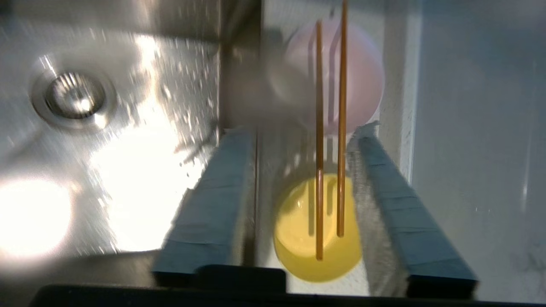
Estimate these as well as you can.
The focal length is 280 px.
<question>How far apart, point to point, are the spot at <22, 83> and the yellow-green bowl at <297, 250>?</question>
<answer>Approx. 48.1 cm</answer>
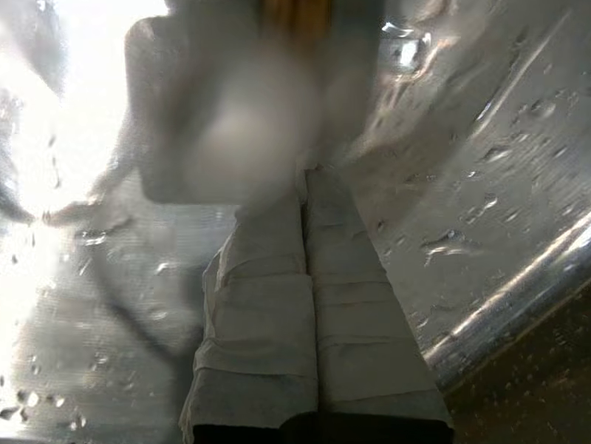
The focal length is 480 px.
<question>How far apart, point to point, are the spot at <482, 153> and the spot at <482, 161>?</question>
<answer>Approx. 0.3 cm</answer>
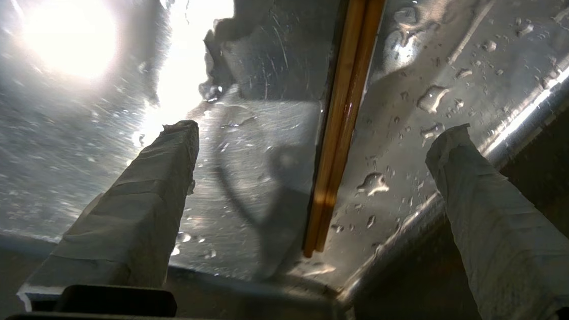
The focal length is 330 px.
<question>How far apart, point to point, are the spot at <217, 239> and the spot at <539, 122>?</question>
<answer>Approx. 20.9 cm</answer>
